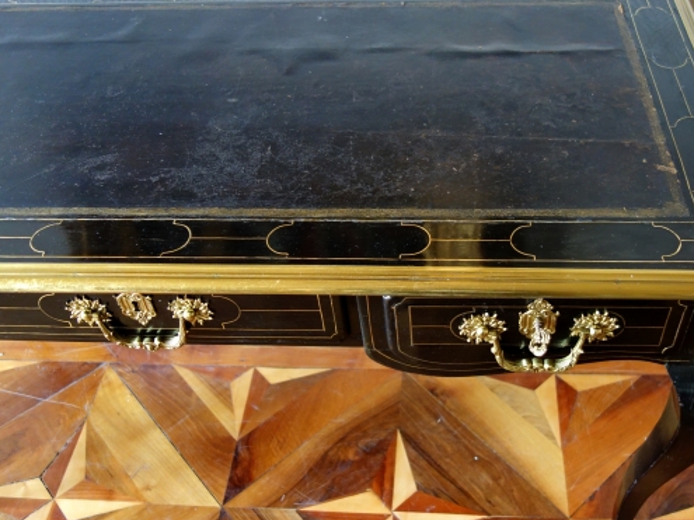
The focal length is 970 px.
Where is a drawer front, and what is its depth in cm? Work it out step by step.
Position in the image: (454, 355)
Edge pixels: (365, 332), (684, 327)
Span in the image = √((684 - 365)² + (332 - 327)²) = 319 px
Physical span ≈ 43.9 cm
Distance = focal length · physical span / span in the image = 970 · 43.9 / 319 = 133.5 cm
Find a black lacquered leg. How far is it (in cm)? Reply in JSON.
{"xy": [662, 454], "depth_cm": 145.1}
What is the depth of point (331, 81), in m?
1.533
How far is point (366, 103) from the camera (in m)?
1.492
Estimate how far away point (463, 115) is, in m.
1.461
